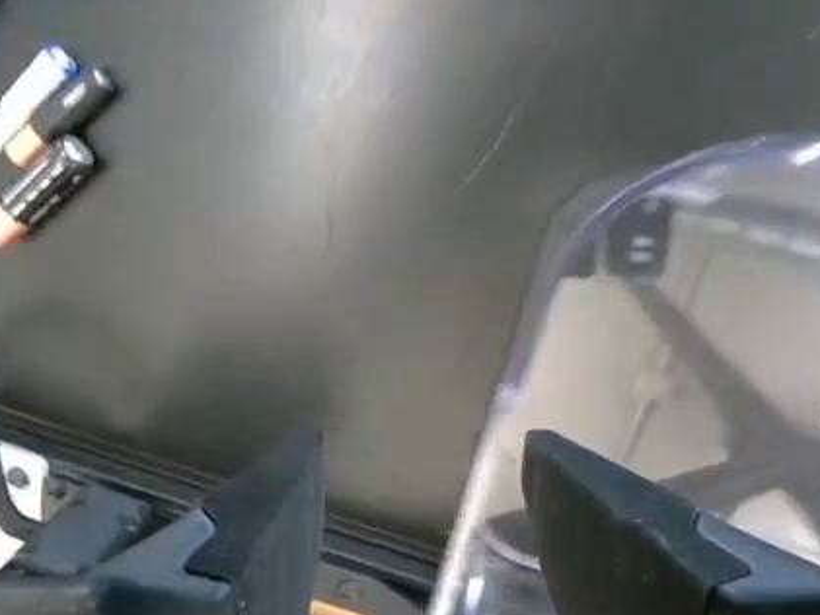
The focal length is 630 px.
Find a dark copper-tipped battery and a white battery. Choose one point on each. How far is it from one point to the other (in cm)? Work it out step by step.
Dark copper-tipped battery: pixel (63, 168), depth ≈ 21.9 cm
White battery: pixel (55, 65), depth ≈ 20.6 cm
Offset in the image plane ≈ 3.1 cm
Depth offset = 21.9 - 20.6 = 1.3 cm
Distance = √(offset in the image plane² + depth offset²) = √(3.1² + 1.3²) = 3.4 cm
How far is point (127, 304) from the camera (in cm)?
24.3
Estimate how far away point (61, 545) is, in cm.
21.4
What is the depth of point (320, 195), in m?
0.211
